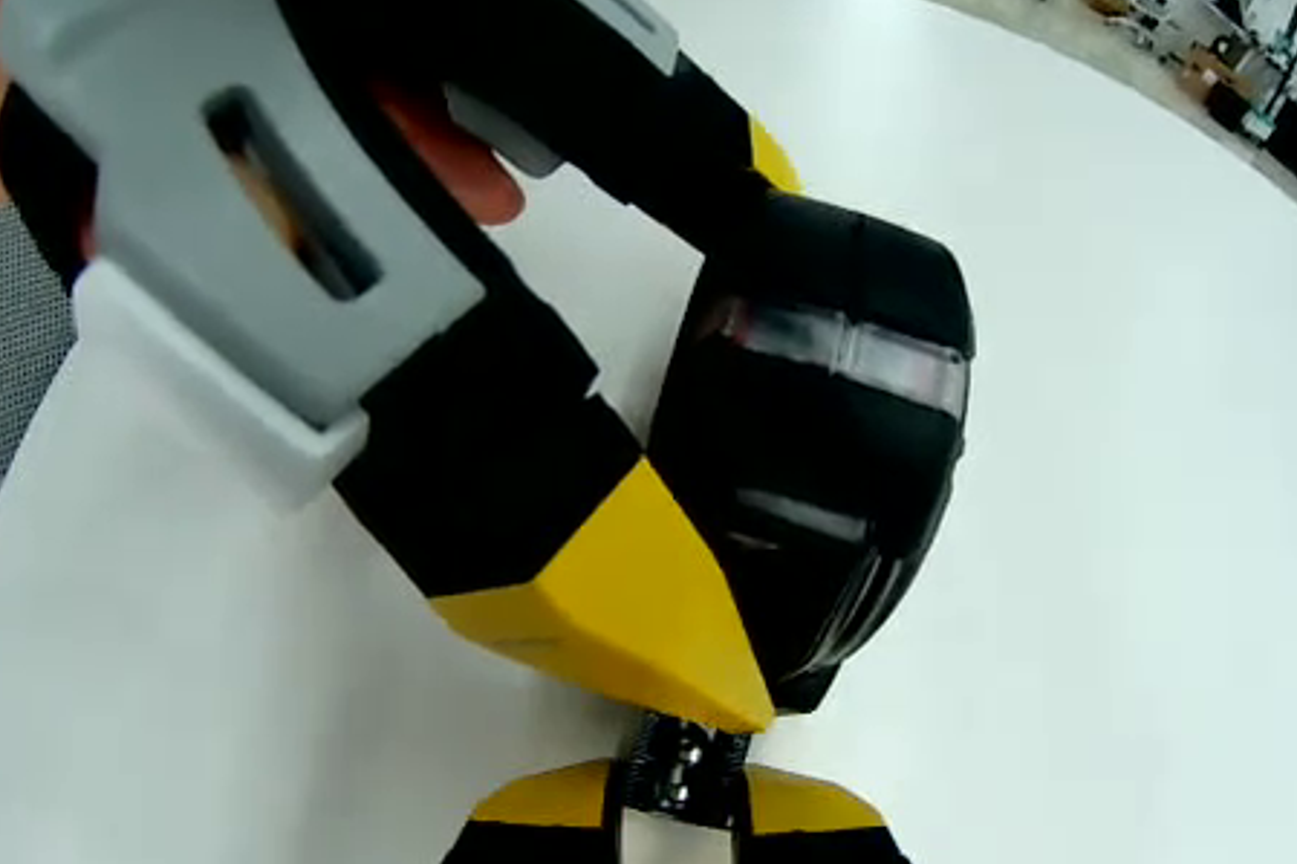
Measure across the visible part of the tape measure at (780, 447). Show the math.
Actual size ~ 4.2 cm
Opposite edges: (656, 408), (948, 500)
Size in the image = sqrt((948 - 656)**2 + (500 - 408)**2) = 306 px
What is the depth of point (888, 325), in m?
0.077
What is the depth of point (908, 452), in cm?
7.4
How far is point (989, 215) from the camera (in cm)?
22.0
